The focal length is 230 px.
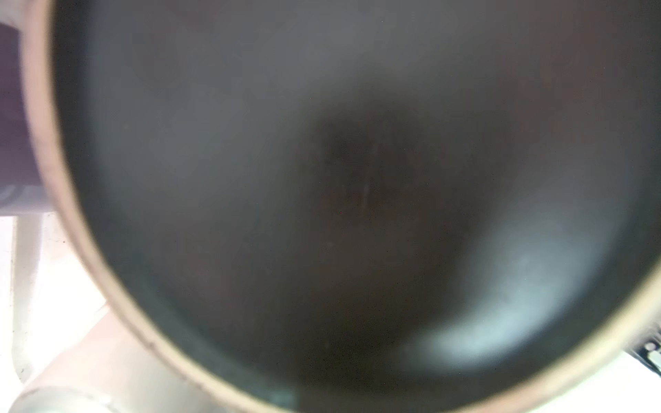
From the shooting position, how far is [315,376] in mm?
62

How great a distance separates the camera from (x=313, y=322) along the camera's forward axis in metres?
0.08

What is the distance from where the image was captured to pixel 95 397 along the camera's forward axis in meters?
0.20

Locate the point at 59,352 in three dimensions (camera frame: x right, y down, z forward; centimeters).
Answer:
(-23.0, 11.8, 19.4)

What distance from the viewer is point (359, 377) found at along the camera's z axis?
62 millimetres

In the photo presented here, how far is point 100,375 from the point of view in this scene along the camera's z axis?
194 millimetres

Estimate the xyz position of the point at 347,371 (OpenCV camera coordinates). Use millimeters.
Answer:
(4, 42, 62)

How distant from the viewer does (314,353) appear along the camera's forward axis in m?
0.06

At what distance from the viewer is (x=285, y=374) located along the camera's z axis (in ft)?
0.23

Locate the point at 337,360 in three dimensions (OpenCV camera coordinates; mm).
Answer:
(1, 40, 62)

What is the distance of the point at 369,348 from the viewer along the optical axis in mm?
63

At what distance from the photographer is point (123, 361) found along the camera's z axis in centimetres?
18.9

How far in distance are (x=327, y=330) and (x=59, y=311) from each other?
25.6 cm
